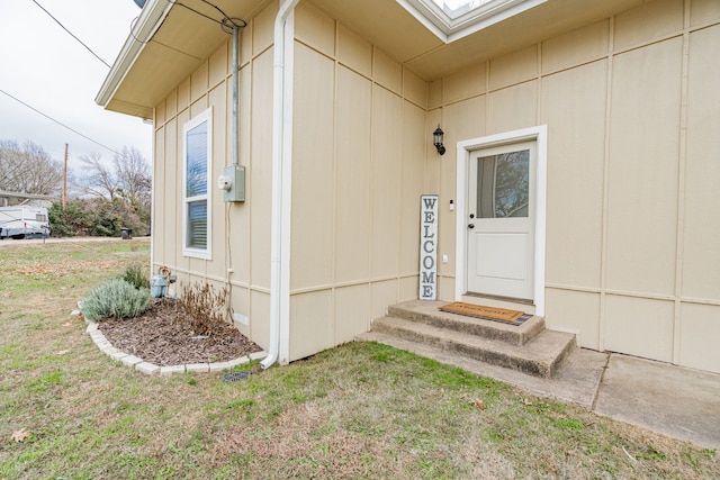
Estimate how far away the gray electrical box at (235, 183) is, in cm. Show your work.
Edge pixels: (235, 164), (235, 202)
Real span: about 40.8 cm
Span in pixels = 202 - 164 = 38 px
Focal length: about 320 px
Depth = focal length * real span / span in pixels = 320 * 40.8 / 38 = 343.6 cm
